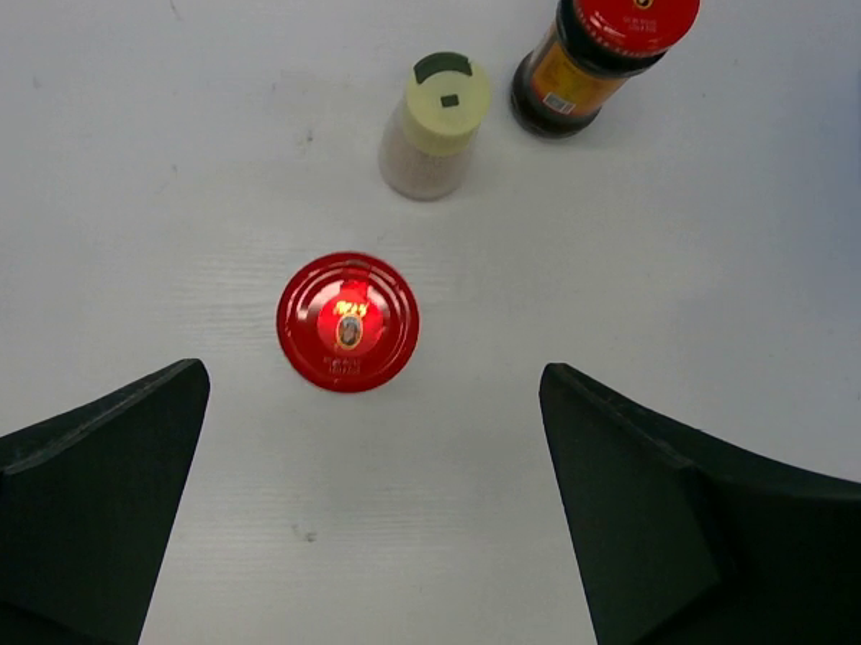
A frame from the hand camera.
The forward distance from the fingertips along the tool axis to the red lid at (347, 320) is 7.9 cm.
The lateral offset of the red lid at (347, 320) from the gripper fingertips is 1.6 cm left.
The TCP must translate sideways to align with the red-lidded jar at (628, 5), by 12.6 cm right.
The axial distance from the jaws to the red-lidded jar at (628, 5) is 22.5 cm.
